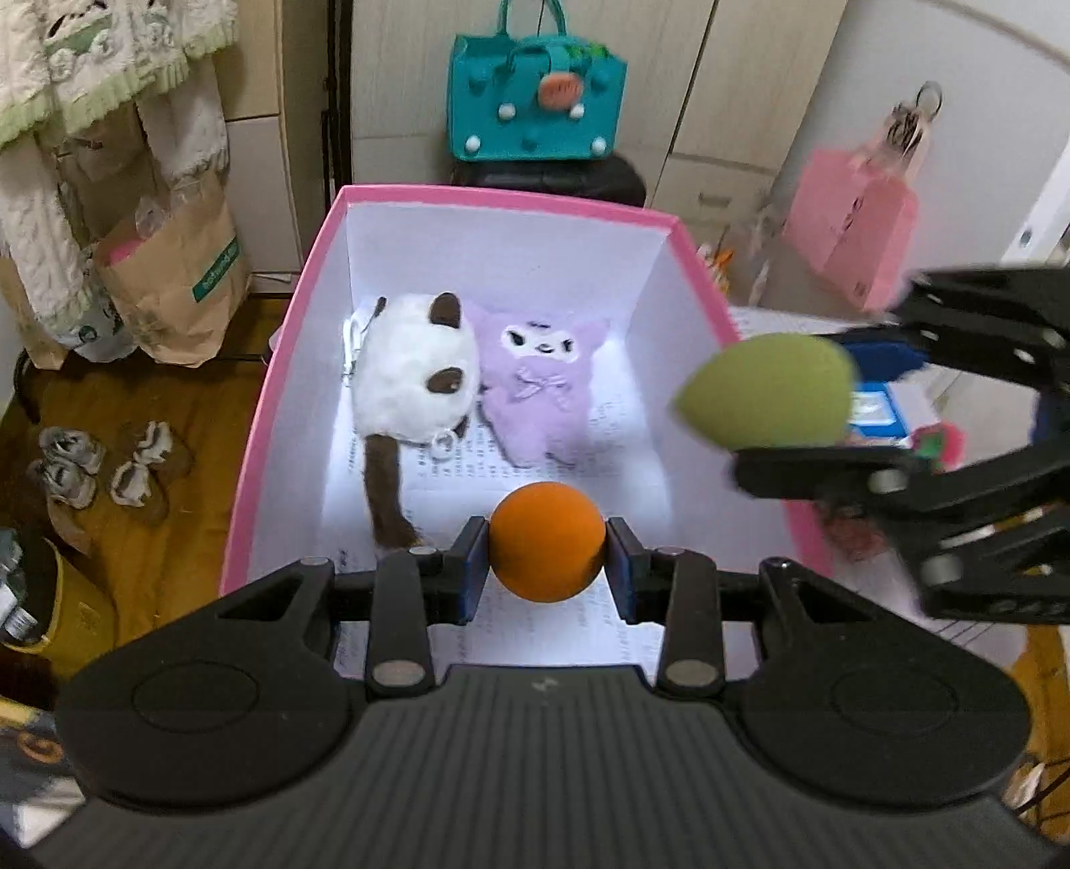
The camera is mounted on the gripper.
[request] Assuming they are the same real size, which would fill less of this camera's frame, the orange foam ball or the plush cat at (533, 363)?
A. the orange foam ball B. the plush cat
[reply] B.
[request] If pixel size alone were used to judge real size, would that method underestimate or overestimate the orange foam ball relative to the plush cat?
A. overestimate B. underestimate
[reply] A.
